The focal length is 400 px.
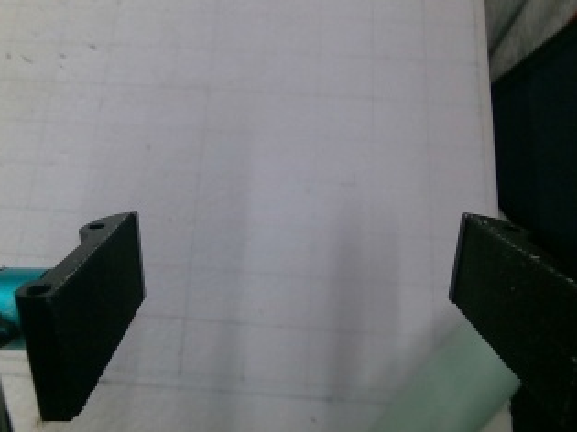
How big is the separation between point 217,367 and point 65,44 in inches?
6.21

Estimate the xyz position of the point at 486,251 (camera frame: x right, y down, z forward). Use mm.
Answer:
(42, 8, 87)

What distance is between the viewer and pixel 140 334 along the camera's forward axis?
148mm

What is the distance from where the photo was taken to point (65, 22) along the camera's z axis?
6.97 inches

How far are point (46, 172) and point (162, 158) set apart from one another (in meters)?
0.049

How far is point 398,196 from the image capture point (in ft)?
0.549

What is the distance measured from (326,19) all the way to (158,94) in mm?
85

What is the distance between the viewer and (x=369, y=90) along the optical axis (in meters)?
0.178

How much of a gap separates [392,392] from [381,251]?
52 millimetres

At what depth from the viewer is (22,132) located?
16.4 centimetres

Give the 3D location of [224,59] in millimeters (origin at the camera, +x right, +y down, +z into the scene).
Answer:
(-29, -71, 177)

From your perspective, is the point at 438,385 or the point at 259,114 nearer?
the point at 438,385

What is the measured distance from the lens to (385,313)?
15.6cm

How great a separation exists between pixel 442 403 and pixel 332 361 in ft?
0.139

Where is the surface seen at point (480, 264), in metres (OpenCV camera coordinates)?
(0.041, 0.010, 0.089)

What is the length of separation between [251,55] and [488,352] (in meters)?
0.156

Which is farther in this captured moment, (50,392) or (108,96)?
(108,96)

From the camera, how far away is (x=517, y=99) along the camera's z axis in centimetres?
25.2

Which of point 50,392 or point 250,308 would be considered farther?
point 250,308

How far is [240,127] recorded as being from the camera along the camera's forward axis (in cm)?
17.0

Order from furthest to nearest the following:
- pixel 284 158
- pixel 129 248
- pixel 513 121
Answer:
pixel 513 121, pixel 284 158, pixel 129 248

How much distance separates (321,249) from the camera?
16.0 cm

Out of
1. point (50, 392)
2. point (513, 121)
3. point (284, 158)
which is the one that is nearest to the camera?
point (50, 392)
